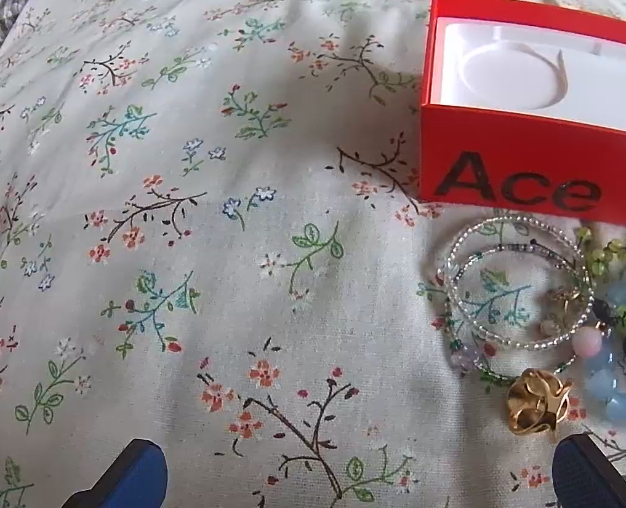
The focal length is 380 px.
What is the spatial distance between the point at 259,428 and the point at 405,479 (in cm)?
5.4

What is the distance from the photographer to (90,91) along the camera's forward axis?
271 mm

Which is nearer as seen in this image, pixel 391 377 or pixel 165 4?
pixel 391 377

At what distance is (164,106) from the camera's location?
24.7 centimetres

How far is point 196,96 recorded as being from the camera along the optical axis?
0.811 ft

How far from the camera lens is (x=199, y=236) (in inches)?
7.62

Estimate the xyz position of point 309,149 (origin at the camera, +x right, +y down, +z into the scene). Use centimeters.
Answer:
(-0.2, -5.0, 21.1)

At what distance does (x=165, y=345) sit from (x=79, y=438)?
54mm

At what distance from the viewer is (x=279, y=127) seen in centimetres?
22.3

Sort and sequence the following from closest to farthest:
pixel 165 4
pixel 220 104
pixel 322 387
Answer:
pixel 322 387 < pixel 220 104 < pixel 165 4

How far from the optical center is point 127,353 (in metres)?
0.168

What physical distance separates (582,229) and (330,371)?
0.421 feet

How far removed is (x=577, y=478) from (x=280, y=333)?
11.6 centimetres

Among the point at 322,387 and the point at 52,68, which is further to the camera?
the point at 52,68

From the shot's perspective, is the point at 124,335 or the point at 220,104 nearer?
the point at 124,335

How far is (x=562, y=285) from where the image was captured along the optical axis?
16.5 centimetres

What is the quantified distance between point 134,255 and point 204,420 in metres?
0.083

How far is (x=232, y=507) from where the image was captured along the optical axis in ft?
0.439

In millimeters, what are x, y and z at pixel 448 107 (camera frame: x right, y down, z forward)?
(47, -53, 150)

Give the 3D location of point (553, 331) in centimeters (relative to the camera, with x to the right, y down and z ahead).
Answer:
(9.3, 2.9, 15.6)

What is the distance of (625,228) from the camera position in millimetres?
173

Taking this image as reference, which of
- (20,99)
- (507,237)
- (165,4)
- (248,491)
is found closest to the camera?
(248,491)

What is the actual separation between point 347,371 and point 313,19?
0.235 meters
